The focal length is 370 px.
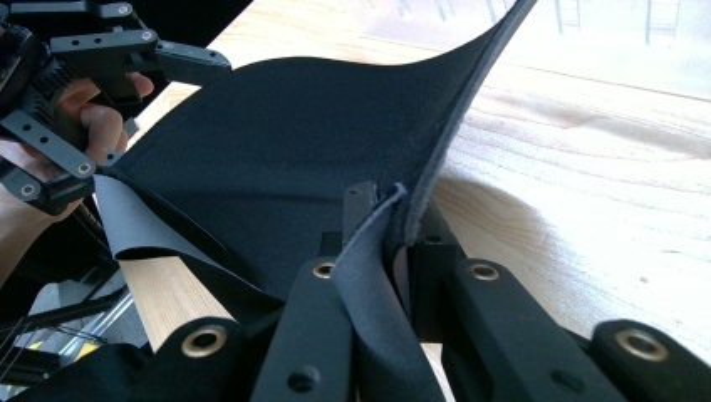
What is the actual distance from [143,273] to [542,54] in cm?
32.9

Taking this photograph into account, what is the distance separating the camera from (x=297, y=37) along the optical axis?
39.2cm

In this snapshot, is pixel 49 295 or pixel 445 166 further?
pixel 49 295

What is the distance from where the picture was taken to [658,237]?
151mm

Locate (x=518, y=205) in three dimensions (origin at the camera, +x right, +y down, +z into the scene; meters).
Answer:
(0.084, 0.002, 0.185)

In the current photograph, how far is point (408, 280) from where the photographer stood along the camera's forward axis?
0.080m

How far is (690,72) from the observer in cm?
16.6

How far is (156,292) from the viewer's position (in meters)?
0.276

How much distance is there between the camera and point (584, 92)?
0.202m

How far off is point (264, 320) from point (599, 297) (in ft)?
0.470

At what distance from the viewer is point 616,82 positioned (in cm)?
19.5

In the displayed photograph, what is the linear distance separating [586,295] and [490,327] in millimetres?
119

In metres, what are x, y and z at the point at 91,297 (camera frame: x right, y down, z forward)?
(-0.998, 0.367, 1.370)

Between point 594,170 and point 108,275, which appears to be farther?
point 108,275

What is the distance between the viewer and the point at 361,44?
1.071 ft

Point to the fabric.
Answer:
(285, 151)

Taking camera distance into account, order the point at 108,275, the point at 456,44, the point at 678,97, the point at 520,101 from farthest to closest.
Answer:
1. the point at 108,275
2. the point at 456,44
3. the point at 520,101
4. the point at 678,97

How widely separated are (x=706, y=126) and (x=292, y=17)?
39.3 centimetres
